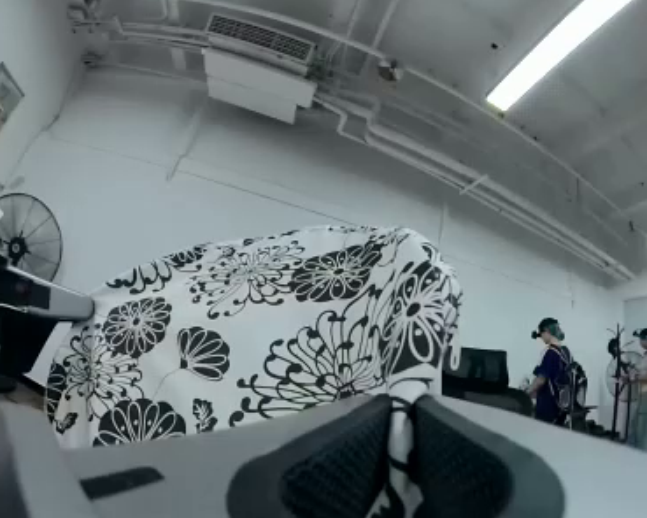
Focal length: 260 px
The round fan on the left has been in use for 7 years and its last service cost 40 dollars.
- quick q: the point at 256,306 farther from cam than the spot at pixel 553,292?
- no
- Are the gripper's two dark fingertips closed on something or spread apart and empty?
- They are closed on part of the patterned fabric.
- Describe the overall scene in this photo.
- A gripper with two dark textured fingertips holds up a white cloth with a black floral print in a white-walled room. Pipes, a vented unit and a bright light are overhead, with a round fan on the left. People stand in the background on the right, one of them wearing a backpack.
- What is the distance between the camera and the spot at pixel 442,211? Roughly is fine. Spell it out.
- one hundred eighty-eight centimetres
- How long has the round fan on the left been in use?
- 7 years
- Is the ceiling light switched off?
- No, it's lit.
